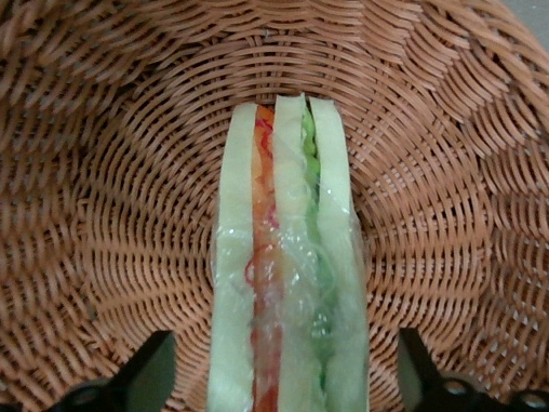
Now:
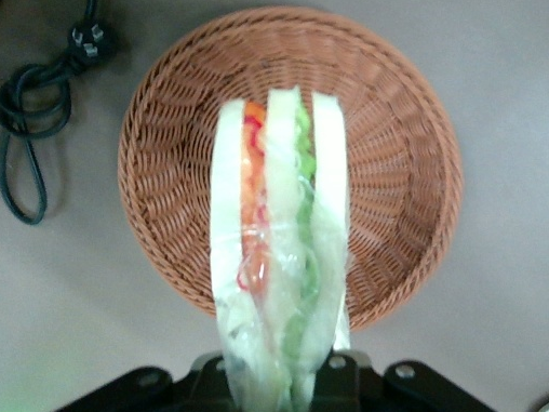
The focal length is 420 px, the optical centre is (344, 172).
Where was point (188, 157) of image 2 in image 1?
[89, 178]
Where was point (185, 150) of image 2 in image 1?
[84, 164]
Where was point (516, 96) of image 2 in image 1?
out of view
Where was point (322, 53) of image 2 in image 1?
[384, 34]
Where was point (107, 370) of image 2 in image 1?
out of view
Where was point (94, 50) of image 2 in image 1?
out of view
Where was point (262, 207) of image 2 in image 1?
moved
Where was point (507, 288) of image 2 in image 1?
out of view
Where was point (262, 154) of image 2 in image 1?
moved
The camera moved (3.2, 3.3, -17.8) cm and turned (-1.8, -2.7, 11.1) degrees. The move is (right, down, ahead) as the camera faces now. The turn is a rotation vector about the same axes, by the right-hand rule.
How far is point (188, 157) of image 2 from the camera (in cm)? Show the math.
Match in image 1: (89, 178)
Lens distortion: small
Corrected for the turn = (89, 178) rotated by (1.8, 2.7, -11.1) degrees = (120, 211)
Disparity in x = 120 − 188 = -68 px
Pixels from centre = 120 − 344 = -224 px
Depth = (focal length × move right − pixels from centre × move ahead) / disparity = (420 × 3.2 − (-224) × (-17.8)) / (-68) = (1344 − 3987.2) / (-68) = -2643.2 / (-68) = 38.9 cm
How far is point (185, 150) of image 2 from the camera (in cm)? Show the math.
Match in image 1: (84, 164)
Lens distortion: small
Corrected for the turn = (84, 164) rotated by (1.8, 2.7, -11.1) degrees = (113, 198)
Disparity in x = 113 − 185 = -72 px
Pixels from centre = 113 − 344 = -231 px
Depth = (focal length × move right − pixels from centre × move ahead) / disparity = (420 × 3.2 − (-231) × (-17.8)) / (-72) = (1344 − 4111.8) / (-72) = -2767.8 / (-72) = 38.4 cm
